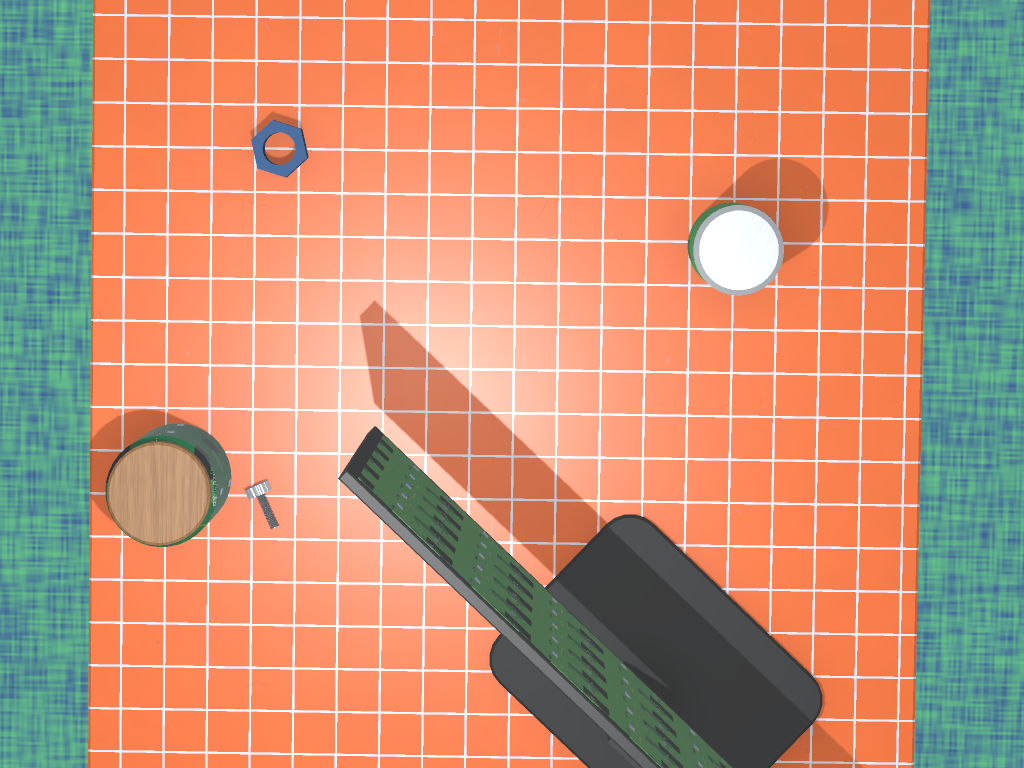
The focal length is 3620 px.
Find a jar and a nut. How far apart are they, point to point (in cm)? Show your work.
Jar: at (168, 485), depth ≈ 263.1 cm
Nut: at (261, 153), depth ≈ 273.7 cm
Gap in the image plane ≈ 25.5 cm
Depth gap = 273.7 - 263.1 = 10.6 cm
Total distance = √(gap in the image plane² + depth gap²) = √(25.5² + 10.6²) = 27.6 cm
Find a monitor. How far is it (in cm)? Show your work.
Position in the image: (626, 614)
Edges: (495, 677), (646, 519)
Size in pixels = √((646 - 495)² + (677 - 519)²) = 219 px
True size ≈ 16.8 cm
Depth = focal length × true size / size in pixels = 3620 × 16.8 / 219 = 277.7 cm
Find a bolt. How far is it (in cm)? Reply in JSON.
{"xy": [262, 500], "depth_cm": 276.2}
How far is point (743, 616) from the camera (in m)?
2.766
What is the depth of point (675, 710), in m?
2.761
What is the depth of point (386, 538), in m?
2.776
